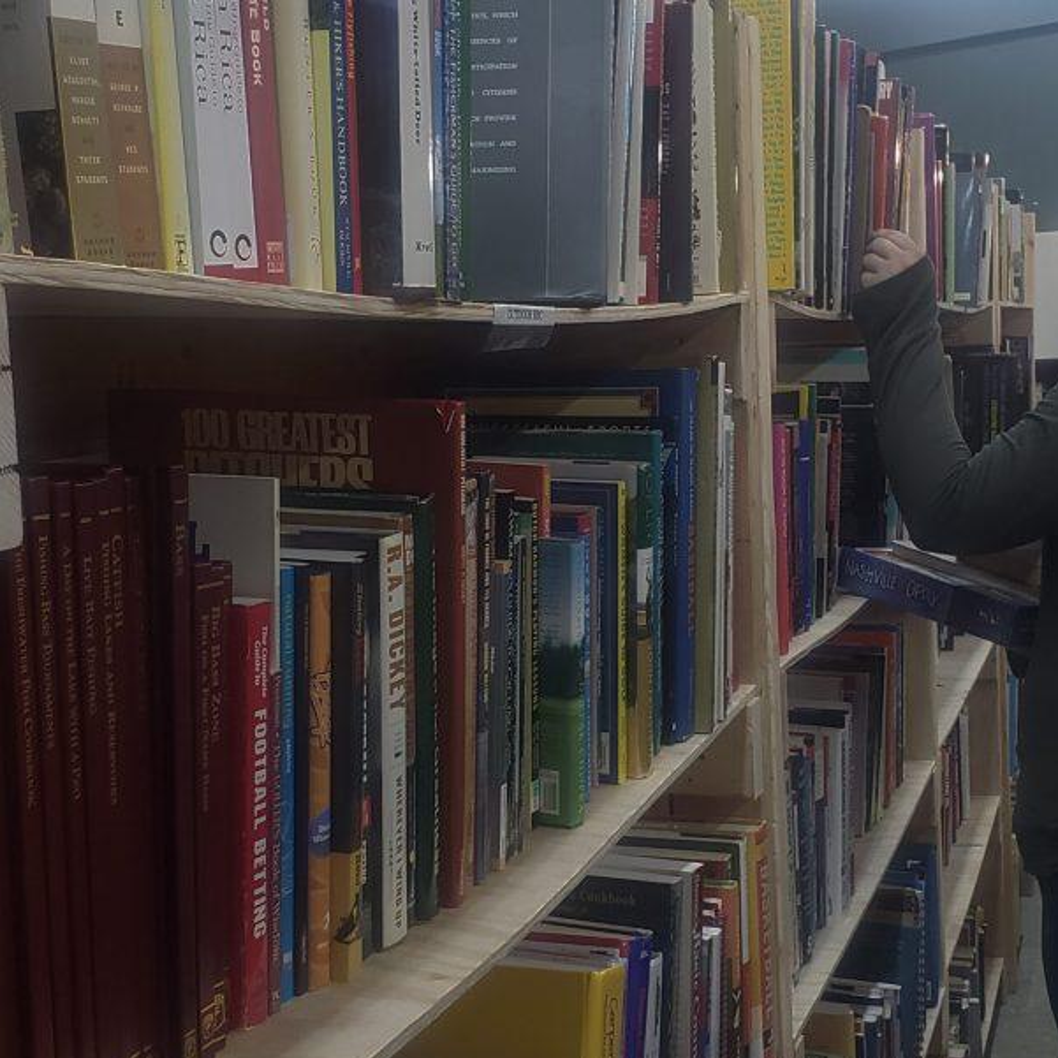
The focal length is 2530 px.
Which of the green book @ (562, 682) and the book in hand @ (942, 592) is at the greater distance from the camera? the book in hand
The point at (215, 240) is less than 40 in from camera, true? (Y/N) N
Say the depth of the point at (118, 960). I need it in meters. 1.409 m
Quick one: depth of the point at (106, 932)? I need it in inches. 54.9 in
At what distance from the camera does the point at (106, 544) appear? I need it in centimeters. 136.5 cm
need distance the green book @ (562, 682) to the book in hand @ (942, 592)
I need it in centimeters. 113.9 cm
